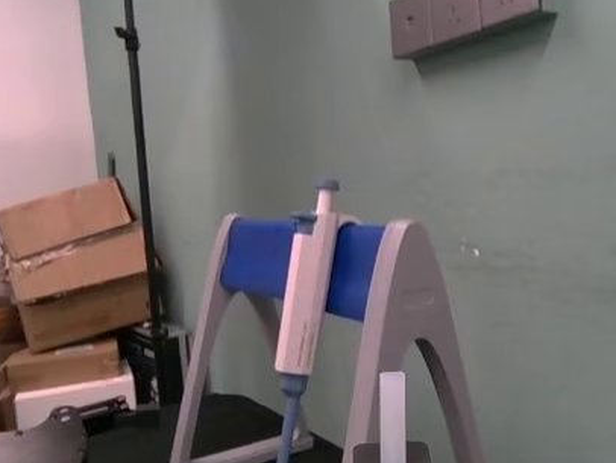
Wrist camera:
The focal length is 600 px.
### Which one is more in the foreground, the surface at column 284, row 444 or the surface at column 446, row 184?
the surface at column 284, row 444

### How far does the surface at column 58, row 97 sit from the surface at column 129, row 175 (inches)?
22.7 in

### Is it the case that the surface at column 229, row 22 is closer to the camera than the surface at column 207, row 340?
no

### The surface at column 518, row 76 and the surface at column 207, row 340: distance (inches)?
19.6 in

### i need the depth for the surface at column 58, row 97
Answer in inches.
98.5 in

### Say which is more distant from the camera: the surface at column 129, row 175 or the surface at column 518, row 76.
the surface at column 129, row 175

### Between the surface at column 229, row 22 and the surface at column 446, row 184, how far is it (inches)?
30.8 in

